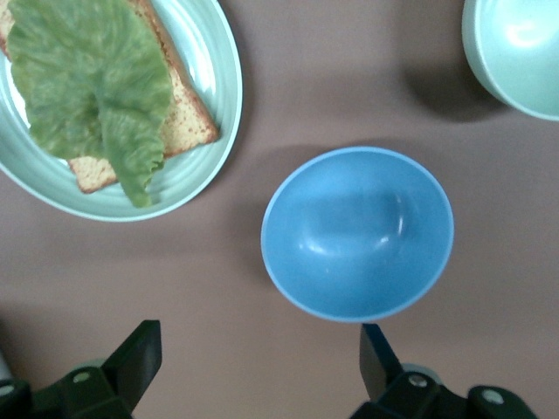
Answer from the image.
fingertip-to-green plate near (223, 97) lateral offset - Left 1.3 in
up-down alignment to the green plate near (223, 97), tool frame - Up 5.5 in
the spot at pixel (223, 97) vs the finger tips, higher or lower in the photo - Higher
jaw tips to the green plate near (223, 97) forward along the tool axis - 3.9 in
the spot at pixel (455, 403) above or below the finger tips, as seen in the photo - Below
